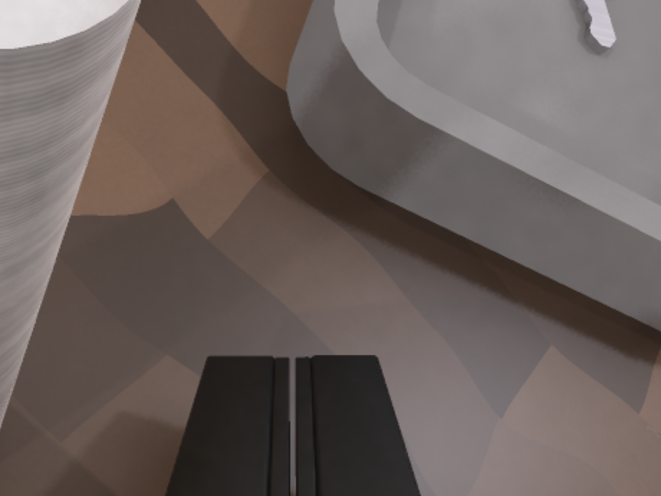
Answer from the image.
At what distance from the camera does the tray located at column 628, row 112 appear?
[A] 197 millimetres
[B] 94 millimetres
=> A
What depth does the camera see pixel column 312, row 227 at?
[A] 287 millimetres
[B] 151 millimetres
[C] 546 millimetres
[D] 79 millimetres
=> B
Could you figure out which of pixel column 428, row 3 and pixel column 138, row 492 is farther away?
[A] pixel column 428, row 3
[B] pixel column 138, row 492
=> A
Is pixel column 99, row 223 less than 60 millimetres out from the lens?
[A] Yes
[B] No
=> B
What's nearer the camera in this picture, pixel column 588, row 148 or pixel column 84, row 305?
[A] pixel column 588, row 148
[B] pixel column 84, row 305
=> B
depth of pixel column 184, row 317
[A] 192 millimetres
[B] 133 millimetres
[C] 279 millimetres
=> B
